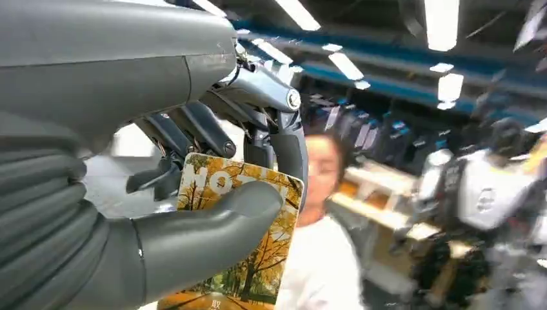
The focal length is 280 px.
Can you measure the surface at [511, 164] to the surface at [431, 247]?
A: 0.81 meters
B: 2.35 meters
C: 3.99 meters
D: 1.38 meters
A

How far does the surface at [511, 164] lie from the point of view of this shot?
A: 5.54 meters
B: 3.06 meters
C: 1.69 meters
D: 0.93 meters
C

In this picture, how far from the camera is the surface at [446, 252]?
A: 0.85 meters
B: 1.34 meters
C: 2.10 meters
C

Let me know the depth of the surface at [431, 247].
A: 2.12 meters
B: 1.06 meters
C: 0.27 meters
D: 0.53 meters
A

